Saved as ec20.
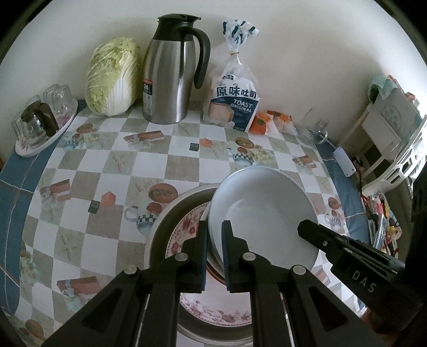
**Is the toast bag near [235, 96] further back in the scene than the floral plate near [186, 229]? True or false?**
true

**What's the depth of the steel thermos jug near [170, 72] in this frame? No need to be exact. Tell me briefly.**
287 millimeters or so.

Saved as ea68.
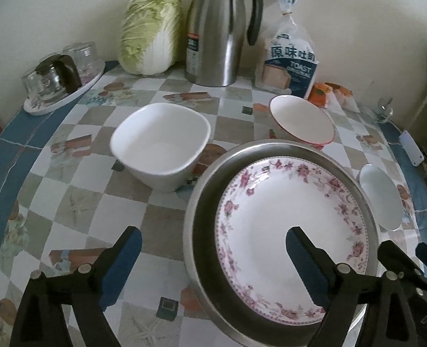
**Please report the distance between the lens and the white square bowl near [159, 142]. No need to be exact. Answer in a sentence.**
Its depth is about 282 millimeters.

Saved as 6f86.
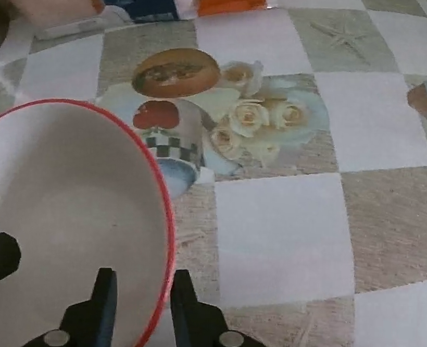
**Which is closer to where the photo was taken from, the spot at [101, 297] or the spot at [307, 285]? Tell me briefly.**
Going with the spot at [101, 297].

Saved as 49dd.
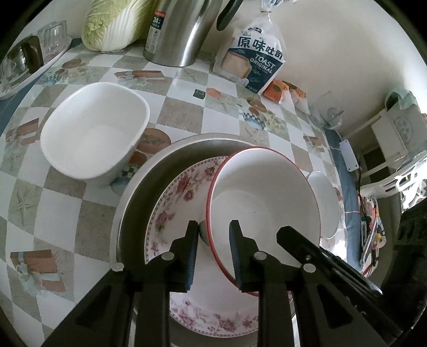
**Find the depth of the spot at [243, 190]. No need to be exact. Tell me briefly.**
Maybe 167 millimeters.

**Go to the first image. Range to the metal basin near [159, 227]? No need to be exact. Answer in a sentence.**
I'd say 192 millimeters.

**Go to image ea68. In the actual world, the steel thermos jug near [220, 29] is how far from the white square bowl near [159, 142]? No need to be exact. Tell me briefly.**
Approximately 254 millimeters.

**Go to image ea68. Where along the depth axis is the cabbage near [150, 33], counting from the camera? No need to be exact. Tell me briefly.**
Maybe 294 millimeters.

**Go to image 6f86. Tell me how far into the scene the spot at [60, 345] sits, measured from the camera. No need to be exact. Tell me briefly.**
About 63 millimeters from the camera.

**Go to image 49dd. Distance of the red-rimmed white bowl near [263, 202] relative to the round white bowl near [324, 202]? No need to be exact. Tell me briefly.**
Around 177 millimeters.

